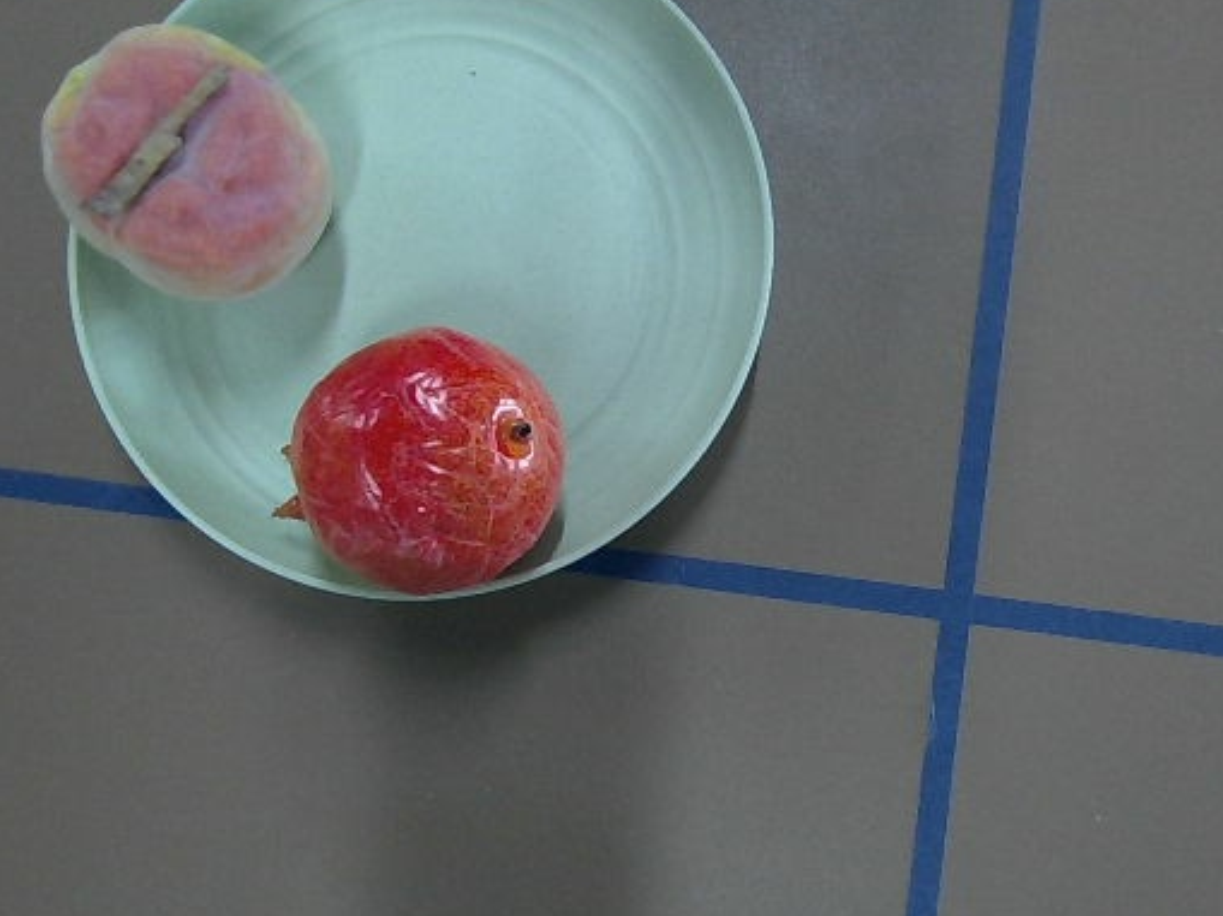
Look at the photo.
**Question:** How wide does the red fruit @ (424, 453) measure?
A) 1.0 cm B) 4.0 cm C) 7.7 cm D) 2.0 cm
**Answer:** C

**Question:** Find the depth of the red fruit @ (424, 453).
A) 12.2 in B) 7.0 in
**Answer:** A

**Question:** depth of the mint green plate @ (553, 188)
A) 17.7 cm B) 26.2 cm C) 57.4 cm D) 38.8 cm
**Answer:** D

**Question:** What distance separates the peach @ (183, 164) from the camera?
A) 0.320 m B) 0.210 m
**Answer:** A

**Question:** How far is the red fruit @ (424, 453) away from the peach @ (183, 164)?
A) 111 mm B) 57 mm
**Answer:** A

